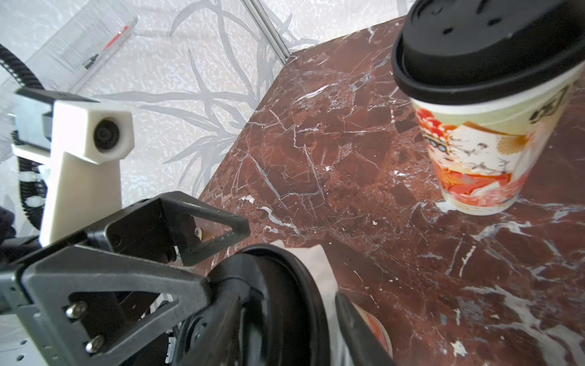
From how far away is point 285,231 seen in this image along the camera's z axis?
348mm

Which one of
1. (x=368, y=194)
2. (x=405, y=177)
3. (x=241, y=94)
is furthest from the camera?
(x=241, y=94)

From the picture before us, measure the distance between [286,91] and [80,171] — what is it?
536 millimetres

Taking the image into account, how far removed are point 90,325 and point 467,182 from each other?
26.4 centimetres

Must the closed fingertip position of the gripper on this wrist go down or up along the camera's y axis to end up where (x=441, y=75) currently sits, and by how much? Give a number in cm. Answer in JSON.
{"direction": "up", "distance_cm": 10.3}

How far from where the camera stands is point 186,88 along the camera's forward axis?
1.913 ft

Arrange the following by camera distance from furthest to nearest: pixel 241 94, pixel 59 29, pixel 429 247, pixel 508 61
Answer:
pixel 241 94
pixel 59 29
pixel 429 247
pixel 508 61

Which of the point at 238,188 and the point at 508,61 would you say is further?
the point at 238,188

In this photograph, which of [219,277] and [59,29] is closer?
[219,277]

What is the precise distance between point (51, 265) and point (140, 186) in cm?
55.1

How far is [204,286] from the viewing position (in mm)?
103

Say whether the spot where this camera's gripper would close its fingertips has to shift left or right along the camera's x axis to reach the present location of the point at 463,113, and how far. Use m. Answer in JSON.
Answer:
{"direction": "right", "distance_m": 0.097}

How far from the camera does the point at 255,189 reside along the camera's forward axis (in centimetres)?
45.4

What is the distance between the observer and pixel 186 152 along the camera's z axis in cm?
61.8

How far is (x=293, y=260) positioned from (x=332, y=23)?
64.9 centimetres

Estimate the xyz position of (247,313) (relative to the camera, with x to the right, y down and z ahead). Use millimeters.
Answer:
(-16, 51, 87)

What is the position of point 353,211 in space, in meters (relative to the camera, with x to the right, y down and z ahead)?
(0.096, 0.036, 0.291)

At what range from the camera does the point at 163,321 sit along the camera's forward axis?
0.106m

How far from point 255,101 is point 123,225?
0.655 meters

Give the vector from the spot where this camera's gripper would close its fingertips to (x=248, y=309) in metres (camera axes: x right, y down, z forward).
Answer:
(-0.016, -0.001, -0.008)

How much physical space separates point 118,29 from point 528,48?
0.661 m

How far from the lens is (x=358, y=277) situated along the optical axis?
247mm

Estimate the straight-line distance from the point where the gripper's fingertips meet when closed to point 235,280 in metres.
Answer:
0.027

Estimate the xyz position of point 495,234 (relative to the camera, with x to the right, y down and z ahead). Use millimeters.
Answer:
(199, 44, 194)

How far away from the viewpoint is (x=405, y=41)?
0.382 feet

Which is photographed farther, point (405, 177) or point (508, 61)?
point (405, 177)

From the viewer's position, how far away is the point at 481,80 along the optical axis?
96mm
